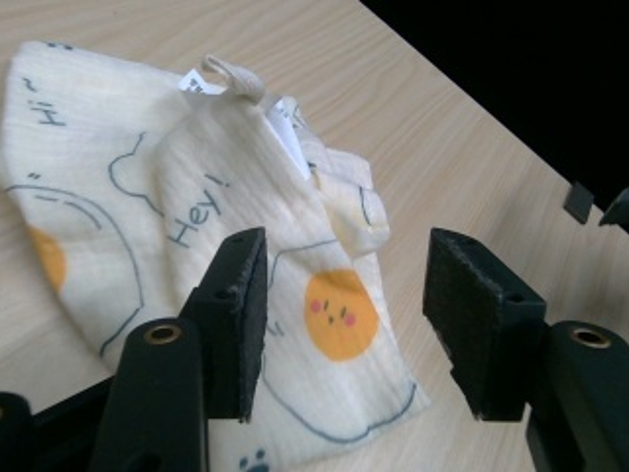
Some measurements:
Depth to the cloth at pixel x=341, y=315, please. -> 6.6 inches
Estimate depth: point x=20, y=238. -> 6.4 inches
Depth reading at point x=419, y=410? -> 6.8 inches
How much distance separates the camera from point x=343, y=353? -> 6.5 inches
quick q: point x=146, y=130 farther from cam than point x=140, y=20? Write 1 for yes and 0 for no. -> 0
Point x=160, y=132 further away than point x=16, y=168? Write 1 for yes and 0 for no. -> 1
